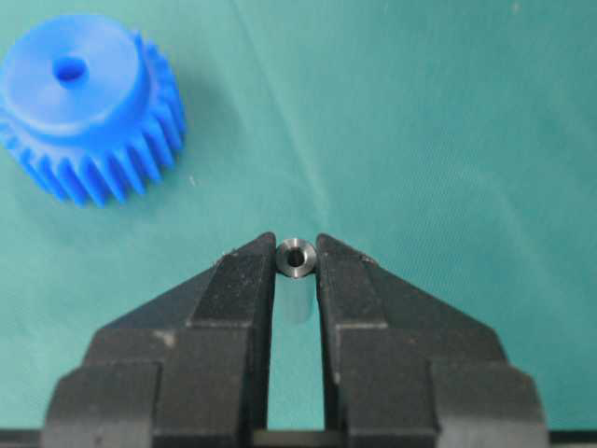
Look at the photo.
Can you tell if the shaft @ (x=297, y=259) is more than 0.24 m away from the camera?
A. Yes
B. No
B. No
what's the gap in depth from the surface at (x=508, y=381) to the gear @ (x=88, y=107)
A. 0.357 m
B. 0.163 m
B. 0.163 m
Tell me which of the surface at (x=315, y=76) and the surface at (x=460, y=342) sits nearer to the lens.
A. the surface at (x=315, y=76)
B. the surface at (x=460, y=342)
B. the surface at (x=460, y=342)
